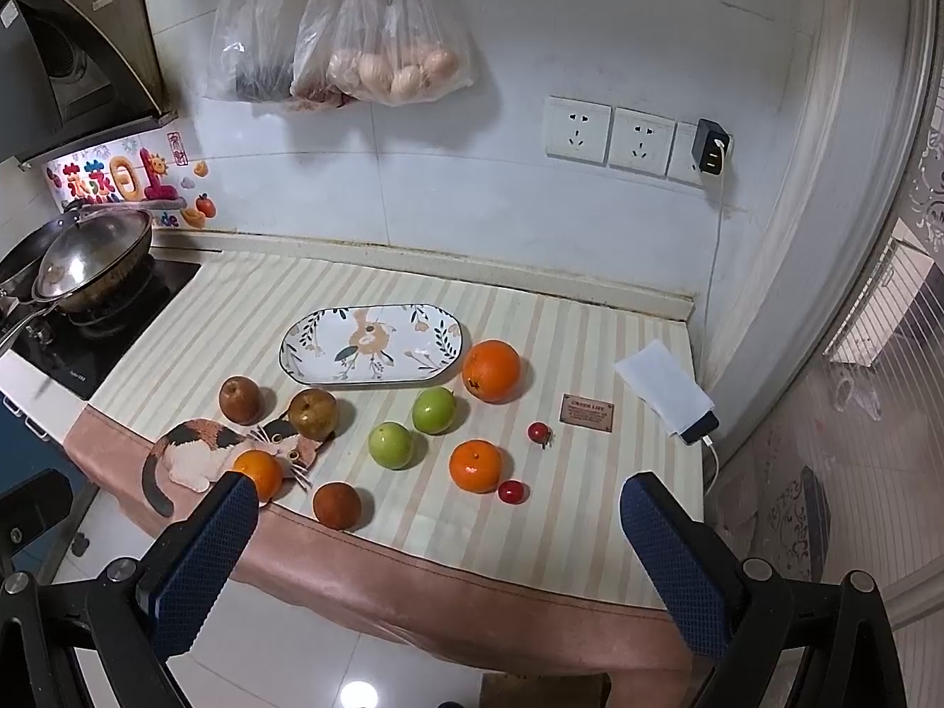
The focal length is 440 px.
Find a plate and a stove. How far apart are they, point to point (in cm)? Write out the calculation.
Plate: at (380, 344), depth ≈ 67.1 cm
Stove: at (78, 350), depth ≈ 70.8 cm
Offset in the image plane ≈ 68.9 cm
Depth offset = 70.8 - 67.1 = 3.7 cm
Total distance = √(offset in the image plane² + depth offset²) = √(68.9² + 3.7²) = 69.0 cm
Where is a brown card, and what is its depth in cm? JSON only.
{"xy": [577, 411], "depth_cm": 57.6}
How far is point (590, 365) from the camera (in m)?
0.63
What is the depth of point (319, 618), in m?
1.04
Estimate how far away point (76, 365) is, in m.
0.68
